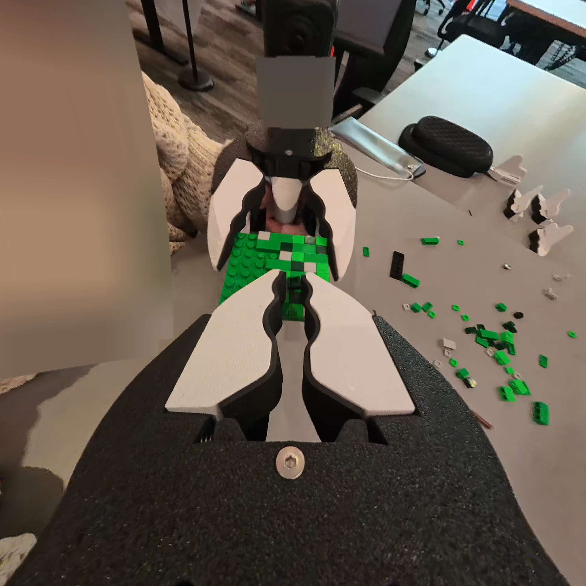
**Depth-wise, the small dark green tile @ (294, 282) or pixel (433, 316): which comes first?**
The small dark green tile @ (294, 282)

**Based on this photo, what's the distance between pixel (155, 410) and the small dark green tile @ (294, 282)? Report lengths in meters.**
0.097 m

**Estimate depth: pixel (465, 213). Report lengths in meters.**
0.445 m

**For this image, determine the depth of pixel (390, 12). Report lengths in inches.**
19.5 in

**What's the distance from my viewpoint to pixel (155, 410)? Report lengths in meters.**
0.062 m

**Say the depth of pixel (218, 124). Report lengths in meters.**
1.613 m

